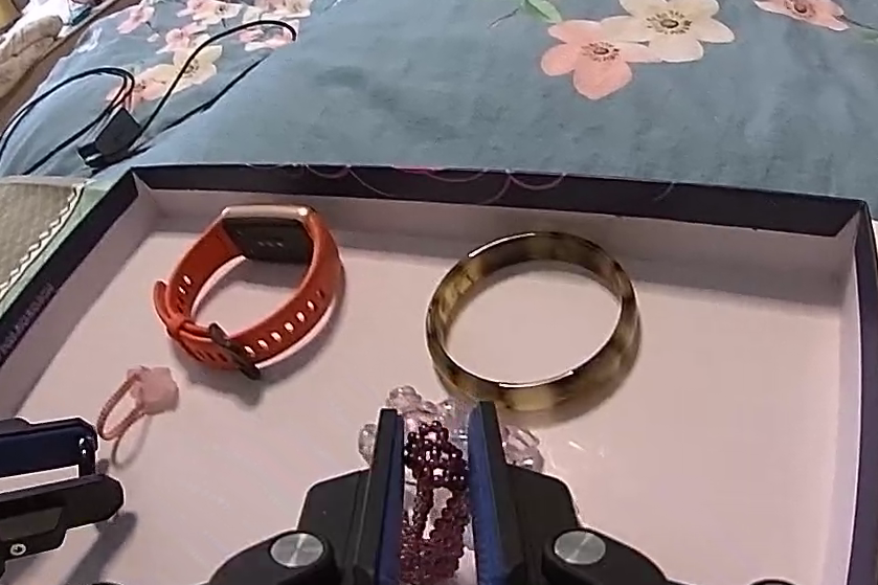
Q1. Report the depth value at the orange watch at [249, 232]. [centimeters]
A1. ~23.2 cm

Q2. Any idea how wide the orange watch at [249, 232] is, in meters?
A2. ~0.065 m

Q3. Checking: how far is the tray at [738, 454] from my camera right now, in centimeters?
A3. ~14.2 cm

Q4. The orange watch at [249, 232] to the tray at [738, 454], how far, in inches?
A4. ~7.1 in

